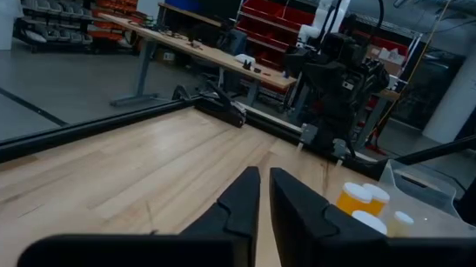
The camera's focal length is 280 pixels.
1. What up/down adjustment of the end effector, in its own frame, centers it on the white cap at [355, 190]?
7.2 inches down
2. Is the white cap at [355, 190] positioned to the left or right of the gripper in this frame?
Right
